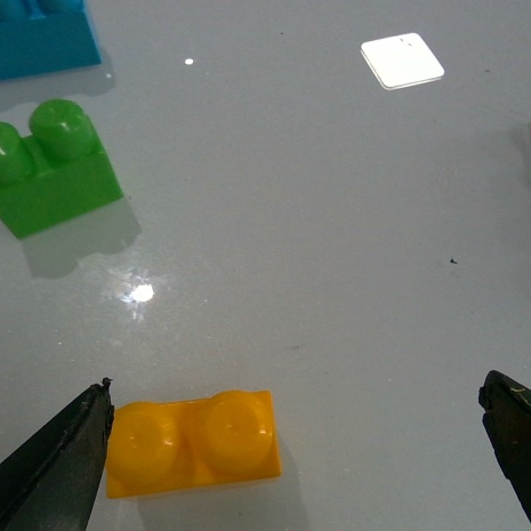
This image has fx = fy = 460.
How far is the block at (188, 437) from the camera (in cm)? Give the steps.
True span ≈ 3.0 cm
Opposite edges: (184, 401), (195, 487)
Apparent span = √((195 - 184)² + (487 - 401)²) = 87 px
Distance = focal length · true span / apparent span = 460 · 3.0 / 87 = 15.9 cm
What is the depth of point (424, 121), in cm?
29.7
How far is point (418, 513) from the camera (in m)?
0.194
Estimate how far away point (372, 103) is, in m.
0.306
